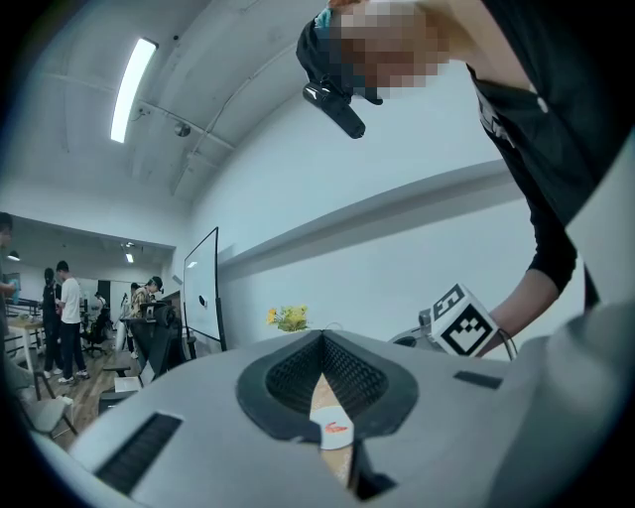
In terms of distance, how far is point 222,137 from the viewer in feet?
4.63

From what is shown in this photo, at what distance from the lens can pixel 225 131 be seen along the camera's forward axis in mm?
1348

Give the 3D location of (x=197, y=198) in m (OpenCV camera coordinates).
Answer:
(-2.166, -1.003, 2.155)

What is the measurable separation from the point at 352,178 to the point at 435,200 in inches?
16.87

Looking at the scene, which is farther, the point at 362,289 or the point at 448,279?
the point at 362,289

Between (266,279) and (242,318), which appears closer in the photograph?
(266,279)

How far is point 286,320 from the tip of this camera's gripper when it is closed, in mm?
590

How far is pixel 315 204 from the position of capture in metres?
0.79

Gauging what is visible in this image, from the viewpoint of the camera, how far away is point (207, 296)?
41.04 inches

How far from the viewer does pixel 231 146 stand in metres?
1.54

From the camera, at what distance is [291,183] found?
0.91m

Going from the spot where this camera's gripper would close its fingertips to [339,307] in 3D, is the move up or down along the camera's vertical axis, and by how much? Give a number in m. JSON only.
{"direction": "down", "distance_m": 0.243}

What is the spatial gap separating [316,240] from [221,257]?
0.99 meters

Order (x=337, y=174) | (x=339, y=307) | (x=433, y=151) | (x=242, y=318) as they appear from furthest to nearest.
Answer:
1. (x=242, y=318)
2. (x=339, y=307)
3. (x=337, y=174)
4. (x=433, y=151)

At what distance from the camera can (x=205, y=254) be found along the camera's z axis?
115.7cm

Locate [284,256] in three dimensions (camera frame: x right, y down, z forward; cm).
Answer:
(-25.3, 1.1, 106.8)

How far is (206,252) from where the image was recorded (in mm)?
1143

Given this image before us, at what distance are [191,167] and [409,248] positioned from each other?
9.487ft

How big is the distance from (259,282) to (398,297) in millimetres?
1029

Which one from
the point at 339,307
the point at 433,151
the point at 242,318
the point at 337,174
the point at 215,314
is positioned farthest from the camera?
the point at 242,318

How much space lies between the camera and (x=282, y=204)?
0.93 metres

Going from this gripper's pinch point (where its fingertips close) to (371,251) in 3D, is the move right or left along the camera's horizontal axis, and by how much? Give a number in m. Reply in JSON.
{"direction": "right", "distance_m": 0.265}

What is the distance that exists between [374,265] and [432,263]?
0.28 m

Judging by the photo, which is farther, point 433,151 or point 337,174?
point 337,174

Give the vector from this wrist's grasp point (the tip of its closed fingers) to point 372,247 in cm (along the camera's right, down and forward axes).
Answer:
(27.0, -9.2, 64.6)

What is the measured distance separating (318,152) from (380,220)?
22.62 inches

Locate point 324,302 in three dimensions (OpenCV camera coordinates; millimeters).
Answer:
(34, 282, 868)
